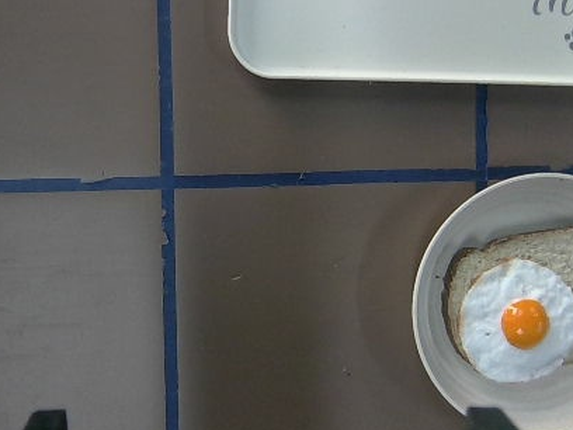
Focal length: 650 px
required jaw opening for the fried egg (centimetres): 9.0
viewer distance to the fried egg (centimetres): 47.1
